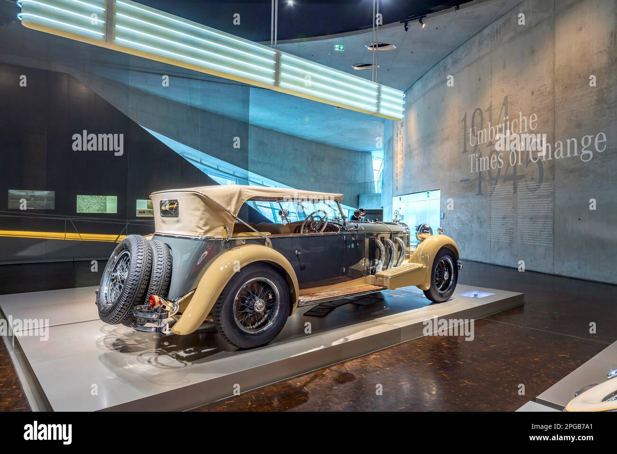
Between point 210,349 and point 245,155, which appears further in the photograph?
point 245,155

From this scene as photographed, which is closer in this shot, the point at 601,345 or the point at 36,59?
the point at 601,345

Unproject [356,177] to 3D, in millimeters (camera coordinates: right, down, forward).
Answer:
(3546, -3651, 26781)

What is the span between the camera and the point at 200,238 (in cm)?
315

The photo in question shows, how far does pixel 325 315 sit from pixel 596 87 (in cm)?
722

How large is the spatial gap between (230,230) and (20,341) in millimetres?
2066

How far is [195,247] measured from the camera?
3.14 m

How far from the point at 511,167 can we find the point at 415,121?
5.78 m

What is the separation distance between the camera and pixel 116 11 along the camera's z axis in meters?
3.69

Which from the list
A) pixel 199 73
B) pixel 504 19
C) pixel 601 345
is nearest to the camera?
pixel 601 345

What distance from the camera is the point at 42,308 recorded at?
4.34 meters

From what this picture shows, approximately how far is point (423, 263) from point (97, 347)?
3857 millimetres

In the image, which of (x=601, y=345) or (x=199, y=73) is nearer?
(x=601, y=345)

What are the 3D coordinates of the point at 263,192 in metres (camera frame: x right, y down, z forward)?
(-0.43, -0.33, 3.50)

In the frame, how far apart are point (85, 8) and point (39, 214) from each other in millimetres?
8292

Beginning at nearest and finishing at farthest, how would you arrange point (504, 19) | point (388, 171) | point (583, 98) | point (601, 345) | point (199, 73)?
point (601, 345), point (583, 98), point (504, 19), point (199, 73), point (388, 171)

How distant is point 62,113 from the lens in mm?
10188

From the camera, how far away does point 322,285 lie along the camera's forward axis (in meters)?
4.11

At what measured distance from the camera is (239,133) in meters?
12.5

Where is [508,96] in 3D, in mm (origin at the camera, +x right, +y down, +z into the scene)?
(5056, -3304, 9195)

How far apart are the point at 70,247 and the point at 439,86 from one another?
493 inches

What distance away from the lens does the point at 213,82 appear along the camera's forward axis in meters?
12.1

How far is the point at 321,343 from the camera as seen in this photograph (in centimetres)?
325
